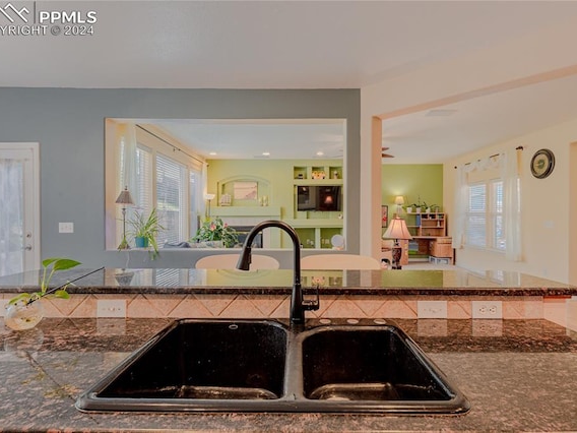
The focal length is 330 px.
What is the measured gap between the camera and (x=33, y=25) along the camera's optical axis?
2.41 m

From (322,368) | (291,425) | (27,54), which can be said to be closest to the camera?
(291,425)

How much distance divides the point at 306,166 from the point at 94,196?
205 inches

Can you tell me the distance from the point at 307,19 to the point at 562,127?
4578mm

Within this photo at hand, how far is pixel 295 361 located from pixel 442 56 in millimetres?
2930

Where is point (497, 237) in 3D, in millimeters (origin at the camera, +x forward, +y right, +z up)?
(6434, 4101, -410)

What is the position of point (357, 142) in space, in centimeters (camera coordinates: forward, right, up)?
(357, 74, 80)

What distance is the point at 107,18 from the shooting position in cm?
228

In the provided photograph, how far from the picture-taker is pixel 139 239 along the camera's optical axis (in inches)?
151

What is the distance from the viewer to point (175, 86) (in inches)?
141

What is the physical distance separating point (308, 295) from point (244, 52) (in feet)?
7.62

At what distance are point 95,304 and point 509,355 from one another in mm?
1303

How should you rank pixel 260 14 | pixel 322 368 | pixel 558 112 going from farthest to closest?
pixel 558 112
pixel 260 14
pixel 322 368

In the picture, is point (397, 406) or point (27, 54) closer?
point (397, 406)

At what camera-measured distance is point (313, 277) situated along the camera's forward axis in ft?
4.51

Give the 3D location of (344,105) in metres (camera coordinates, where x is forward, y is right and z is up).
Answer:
(3.57, 0.61, 1.20)

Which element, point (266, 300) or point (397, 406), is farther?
point (266, 300)

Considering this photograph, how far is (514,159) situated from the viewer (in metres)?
5.70

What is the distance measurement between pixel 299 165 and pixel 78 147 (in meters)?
5.12

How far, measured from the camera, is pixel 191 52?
277 centimetres

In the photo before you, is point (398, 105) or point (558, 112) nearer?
point (398, 105)

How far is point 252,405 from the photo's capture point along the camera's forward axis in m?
0.60

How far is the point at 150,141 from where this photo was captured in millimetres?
5068
